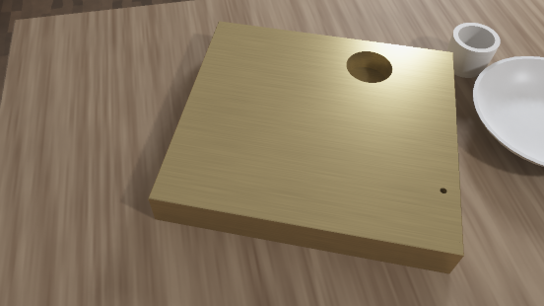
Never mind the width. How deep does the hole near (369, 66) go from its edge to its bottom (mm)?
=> 17 millimeters
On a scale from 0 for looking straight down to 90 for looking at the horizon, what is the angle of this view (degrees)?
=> 37°
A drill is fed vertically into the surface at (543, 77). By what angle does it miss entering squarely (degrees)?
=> 40°
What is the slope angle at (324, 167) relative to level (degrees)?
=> 0°
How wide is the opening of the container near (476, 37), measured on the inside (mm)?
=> 30 millimeters
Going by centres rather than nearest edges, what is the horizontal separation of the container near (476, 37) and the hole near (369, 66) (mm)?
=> 98 millimeters
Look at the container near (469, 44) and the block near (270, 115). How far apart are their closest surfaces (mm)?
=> 7 millimeters
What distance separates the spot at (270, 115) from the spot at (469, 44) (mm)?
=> 202 millimeters
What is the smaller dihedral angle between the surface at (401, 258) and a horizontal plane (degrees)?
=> 90°
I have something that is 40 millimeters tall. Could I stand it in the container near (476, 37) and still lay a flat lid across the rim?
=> no
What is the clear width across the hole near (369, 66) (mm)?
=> 37 millimeters
